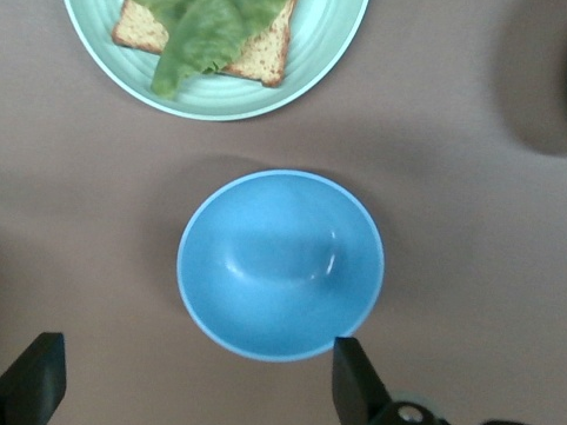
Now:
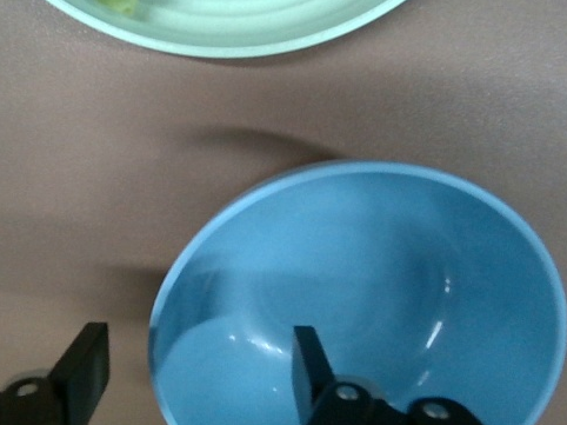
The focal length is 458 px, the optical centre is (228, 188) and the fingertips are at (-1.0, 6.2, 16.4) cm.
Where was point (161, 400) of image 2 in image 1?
[182, 293]
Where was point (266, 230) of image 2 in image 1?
[236, 208]
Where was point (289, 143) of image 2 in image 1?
[249, 162]
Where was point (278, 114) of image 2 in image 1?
[243, 147]
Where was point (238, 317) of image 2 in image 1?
[223, 257]
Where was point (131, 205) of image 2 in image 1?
[165, 195]
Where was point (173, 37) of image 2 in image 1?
[190, 110]
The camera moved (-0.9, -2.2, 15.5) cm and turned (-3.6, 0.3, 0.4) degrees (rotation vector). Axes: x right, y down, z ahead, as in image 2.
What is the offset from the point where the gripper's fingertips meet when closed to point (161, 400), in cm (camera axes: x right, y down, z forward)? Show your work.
Match in image 1: (182, 293)
Lens distortion: small
Without the rotation = (182, 293) rotated by (3.6, -0.3, -0.4) degrees = (181, 263)
Disparity in y = 263 - 400 = -137 px
Pixels from centre = 263 - 188 = 75 px
Depth = (focal length * move down - pixels from centre * move ahead) / disparity = (458 * (-2.2) - 75 * 15.5) / (-137) = (-1007.6 - 1162.5) / (-137) = -2170.1 / (-137) = 15.8 cm
Right of the camera = (x - centre x) * depth / focal length = (161 - 228) * 15.8 / 458 = -2.3 cm
Down from the camera = (y - centre y) * depth / focal length = (400 - 188) * 15.8 / 458 = 7.3 cm
From the fingertips = (right, down, depth) - fingertips = (-2.3, 7.3, 15.8) - (-1.0, 6.2, 16.4) = (-1.3, 1.1, -0.6) cm
Between the fingers? maybe
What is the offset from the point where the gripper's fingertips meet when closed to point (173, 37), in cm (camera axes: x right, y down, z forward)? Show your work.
Match in image 1: (190, 110)
Lens distortion: small
Without the rotation = (190, 110) rotated by (3.6, -0.3, -0.4) degrees = (186, 80)
Disparity in y = 80 - 37 = 43 px
Pixels from centre = 80 - 188 = -108 px
Depth = (focal length * move down - pixels from centre * move ahead) / disparity = (458 * (-2.2) - (-108) * 15.5) / 43 = (-1007.6 - (-1674)) / 43 = 666.4 / 43 = 15.5 cm
Right of the camera = (x - centre x) * depth / focal length = (173 - 228) * 15.5 / 458 = -1.9 cm
Down from the camera = (y - centre y) * depth / focal length = (37 - 188) * 15.5 / 458 = -5.1 cm
From the fingertips = (right, down, depth) - fingertips = (-1.9, -5.1, 15.5) - (-1.0, 6.2, 16.4) = (-0.9, -11.3, -0.9) cm
Between the fingers? no
